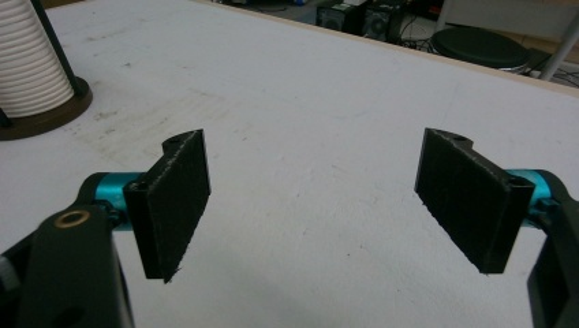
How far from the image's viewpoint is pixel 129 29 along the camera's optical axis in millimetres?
470

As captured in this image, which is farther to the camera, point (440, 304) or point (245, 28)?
point (245, 28)

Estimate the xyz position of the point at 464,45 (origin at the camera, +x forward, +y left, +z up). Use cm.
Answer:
(101.7, -60.7, 40.6)

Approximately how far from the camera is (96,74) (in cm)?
35.7

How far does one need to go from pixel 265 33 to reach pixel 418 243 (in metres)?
0.392

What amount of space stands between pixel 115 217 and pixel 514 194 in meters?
0.099

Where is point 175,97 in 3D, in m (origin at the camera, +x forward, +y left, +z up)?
(0.320, 0.123, 0.071)

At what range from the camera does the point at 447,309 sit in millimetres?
164

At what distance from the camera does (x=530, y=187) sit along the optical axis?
0.069 meters

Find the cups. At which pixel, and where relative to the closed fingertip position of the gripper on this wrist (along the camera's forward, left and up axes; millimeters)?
(30, 62), offset (139, 229, 93)

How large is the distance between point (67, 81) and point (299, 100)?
0.754ft

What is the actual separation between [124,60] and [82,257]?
0.403m

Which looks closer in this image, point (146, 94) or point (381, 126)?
point (381, 126)

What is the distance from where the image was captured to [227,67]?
37.5 centimetres

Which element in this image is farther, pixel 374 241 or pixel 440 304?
pixel 374 241

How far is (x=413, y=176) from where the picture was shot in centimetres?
23.8

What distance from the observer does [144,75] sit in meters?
0.355

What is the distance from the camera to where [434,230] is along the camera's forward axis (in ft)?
0.663
